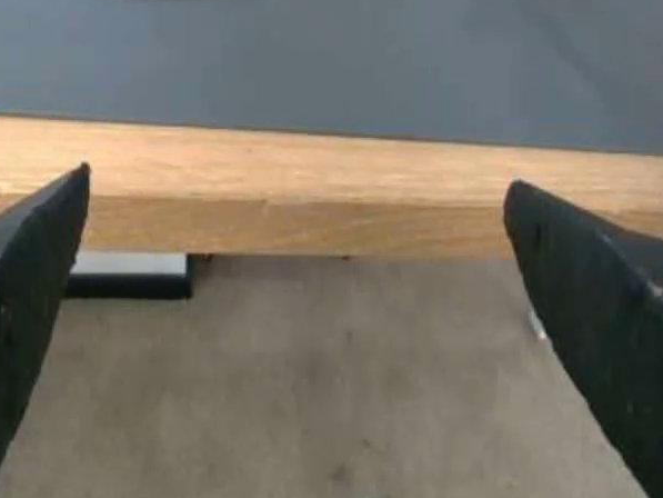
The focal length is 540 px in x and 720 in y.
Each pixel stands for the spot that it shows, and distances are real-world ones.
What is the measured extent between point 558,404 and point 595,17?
1.003 metres

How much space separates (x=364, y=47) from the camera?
0.924ft

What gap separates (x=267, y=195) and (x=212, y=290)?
1050mm

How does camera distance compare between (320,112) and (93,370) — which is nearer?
(320,112)

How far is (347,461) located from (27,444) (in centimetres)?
59.2

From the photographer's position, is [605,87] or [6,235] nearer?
[6,235]

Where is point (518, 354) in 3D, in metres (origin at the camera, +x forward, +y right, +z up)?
(1.304, 0.412, -0.174)

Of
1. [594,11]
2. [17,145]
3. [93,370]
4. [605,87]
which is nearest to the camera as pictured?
[17,145]

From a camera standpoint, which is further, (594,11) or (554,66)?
(594,11)

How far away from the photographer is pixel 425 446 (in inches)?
43.94

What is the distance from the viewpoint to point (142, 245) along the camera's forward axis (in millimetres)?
199

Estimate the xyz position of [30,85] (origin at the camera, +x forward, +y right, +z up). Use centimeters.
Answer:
(20.8, -12.5, 5.1)

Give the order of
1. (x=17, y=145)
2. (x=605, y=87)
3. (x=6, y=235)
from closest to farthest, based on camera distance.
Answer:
(x=6, y=235) → (x=17, y=145) → (x=605, y=87)

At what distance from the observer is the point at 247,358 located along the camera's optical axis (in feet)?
3.743

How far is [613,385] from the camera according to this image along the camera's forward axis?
10.1 centimetres

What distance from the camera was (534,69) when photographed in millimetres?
299

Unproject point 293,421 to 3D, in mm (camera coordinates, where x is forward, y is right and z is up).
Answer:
(1081, -78, -253)

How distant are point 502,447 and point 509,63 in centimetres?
96.2

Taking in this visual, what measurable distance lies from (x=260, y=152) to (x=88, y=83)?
0.079 metres

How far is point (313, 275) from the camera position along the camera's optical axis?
1.305 meters

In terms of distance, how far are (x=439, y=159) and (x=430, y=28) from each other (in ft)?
0.320

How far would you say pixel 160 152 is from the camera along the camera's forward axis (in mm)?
202

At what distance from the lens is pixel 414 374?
3.980 ft
